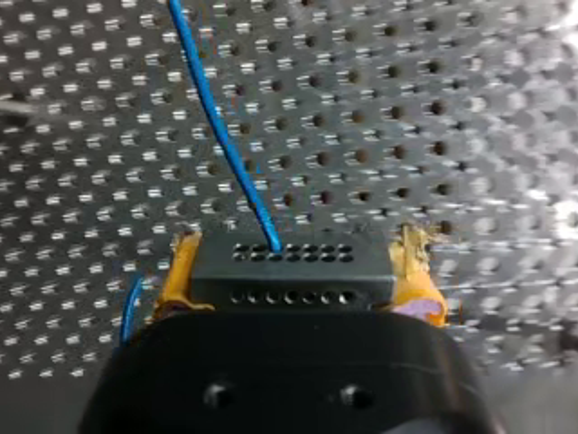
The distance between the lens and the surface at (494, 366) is 27.5 centimeters.
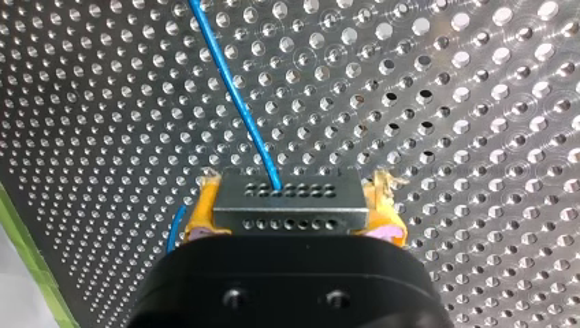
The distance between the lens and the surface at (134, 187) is 37.6 centimeters.
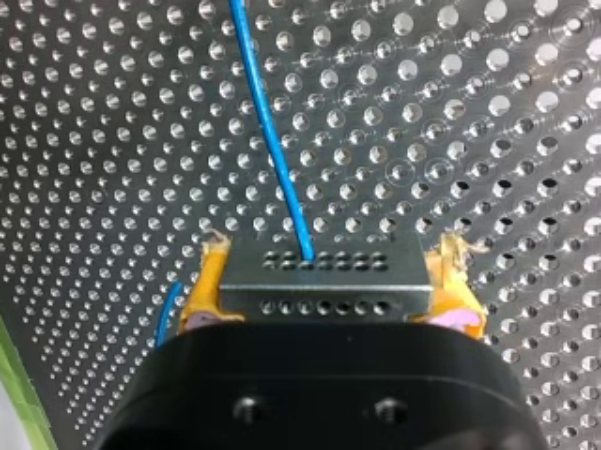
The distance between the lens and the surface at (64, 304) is 45.3 centimeters.
